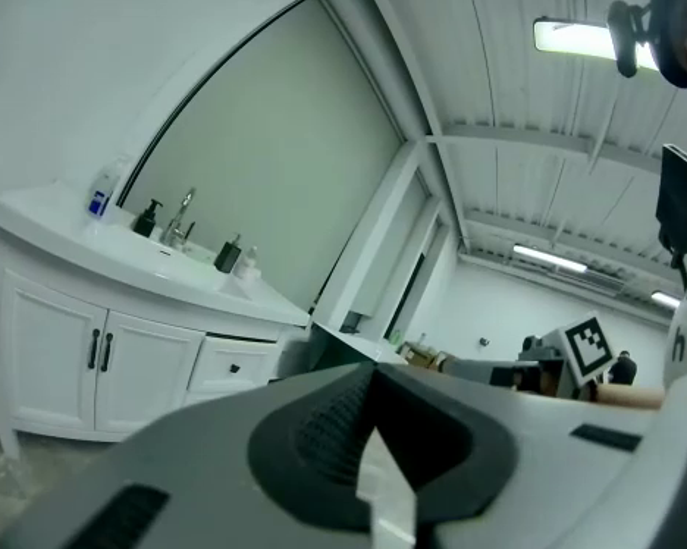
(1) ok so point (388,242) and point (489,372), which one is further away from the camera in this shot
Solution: point (388,242)
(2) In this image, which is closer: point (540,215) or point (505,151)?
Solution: point (505,151)
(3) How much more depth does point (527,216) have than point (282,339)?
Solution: 1.49 meters
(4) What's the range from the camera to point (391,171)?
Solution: 1.95 meters
